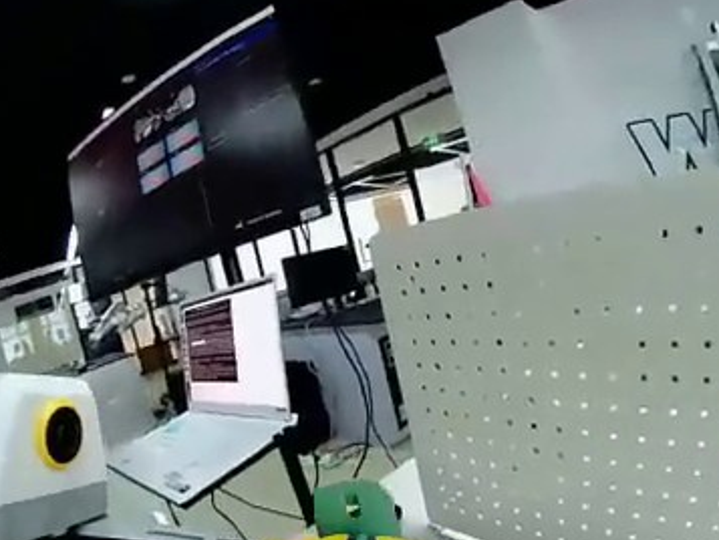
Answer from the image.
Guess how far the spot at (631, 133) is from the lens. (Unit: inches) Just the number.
84
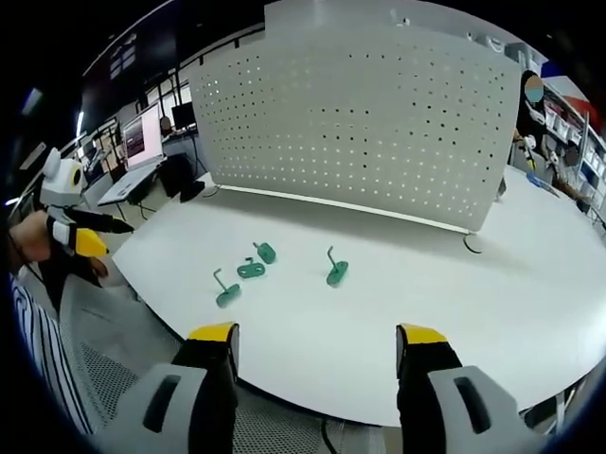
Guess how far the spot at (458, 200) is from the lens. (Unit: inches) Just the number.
12
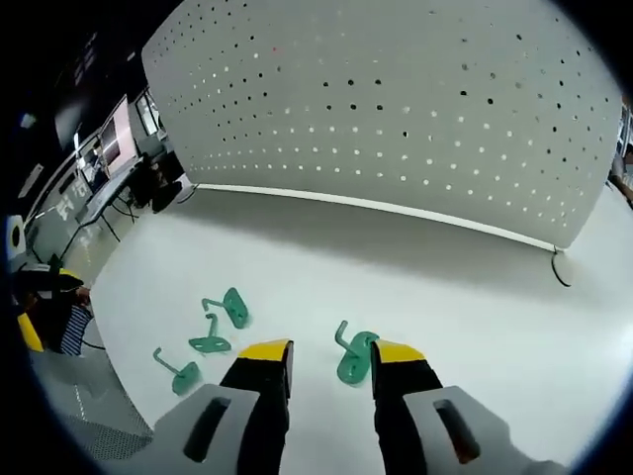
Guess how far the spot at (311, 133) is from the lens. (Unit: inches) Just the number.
8
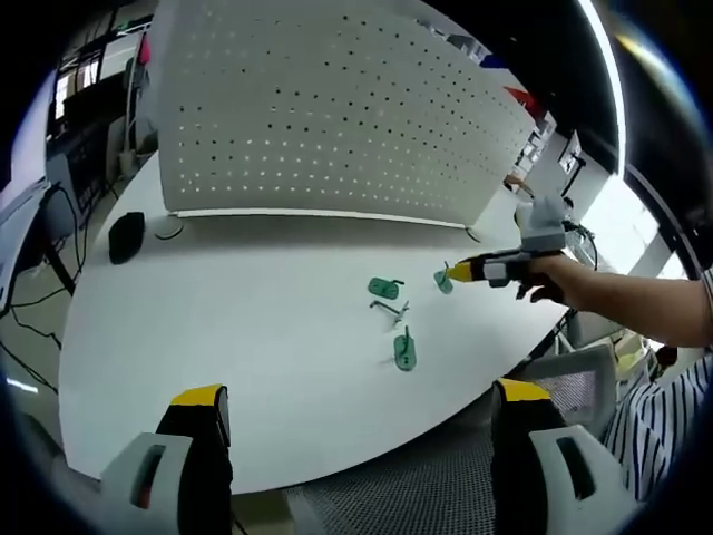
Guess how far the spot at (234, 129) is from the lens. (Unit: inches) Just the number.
9
